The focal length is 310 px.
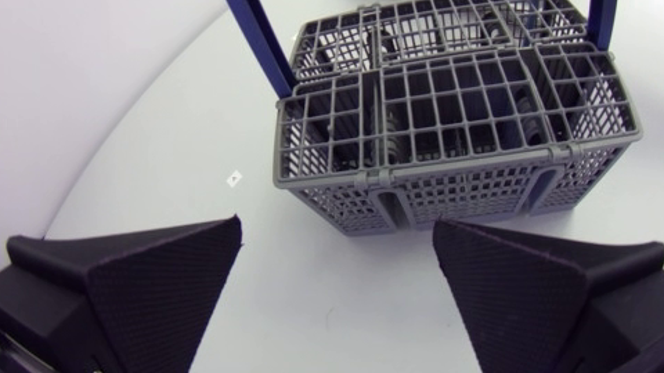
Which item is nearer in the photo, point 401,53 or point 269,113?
point 401,53

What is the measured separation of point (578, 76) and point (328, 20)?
0.190 meters

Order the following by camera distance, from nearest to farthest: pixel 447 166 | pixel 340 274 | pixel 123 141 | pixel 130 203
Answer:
pixel 447 166
pixel 340 274
pixel 130 203
pixel 123 141

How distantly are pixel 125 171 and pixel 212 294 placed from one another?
47.2 cm

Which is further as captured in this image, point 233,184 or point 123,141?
point 123,141

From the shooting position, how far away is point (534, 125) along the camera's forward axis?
5.64 inches

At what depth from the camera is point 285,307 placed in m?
0.269

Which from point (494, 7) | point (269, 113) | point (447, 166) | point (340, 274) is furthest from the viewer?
point (269, 113)

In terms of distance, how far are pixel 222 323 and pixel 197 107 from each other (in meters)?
0.317

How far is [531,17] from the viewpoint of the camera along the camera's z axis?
0.158 metres

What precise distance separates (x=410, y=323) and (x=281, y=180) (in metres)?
0.154

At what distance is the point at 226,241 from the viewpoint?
3.95 inches

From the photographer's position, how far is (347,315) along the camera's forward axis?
0.812 feet

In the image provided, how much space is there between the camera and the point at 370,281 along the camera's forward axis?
254 mm

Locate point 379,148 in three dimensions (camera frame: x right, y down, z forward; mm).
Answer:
(26, -20, 168)

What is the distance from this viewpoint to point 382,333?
232 mm

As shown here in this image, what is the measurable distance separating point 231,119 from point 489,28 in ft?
1.078

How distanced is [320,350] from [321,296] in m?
0.049

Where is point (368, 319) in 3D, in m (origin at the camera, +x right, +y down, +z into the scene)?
(0.029, 0.111, 0.241)

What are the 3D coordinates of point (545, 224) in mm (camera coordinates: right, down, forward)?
(176, 38, 216)

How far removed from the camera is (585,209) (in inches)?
8.05

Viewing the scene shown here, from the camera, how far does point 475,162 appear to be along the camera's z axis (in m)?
0.143

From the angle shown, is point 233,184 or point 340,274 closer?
point 340,274
